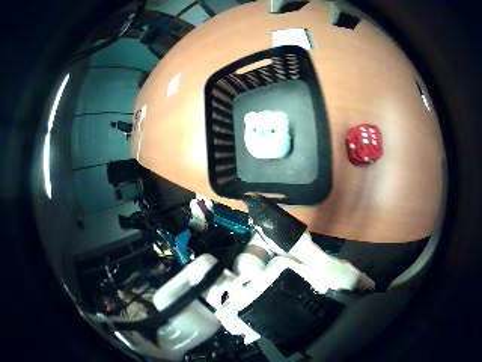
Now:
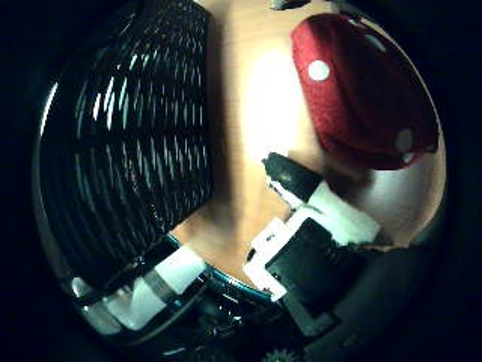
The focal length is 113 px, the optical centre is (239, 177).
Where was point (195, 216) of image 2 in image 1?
hidden
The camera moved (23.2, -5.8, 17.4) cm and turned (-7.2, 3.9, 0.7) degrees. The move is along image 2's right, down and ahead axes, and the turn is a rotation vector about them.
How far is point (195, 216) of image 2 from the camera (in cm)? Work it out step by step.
Same point in image 1: hidden, so can't triangulate
Depth ≈ 15.9 cm
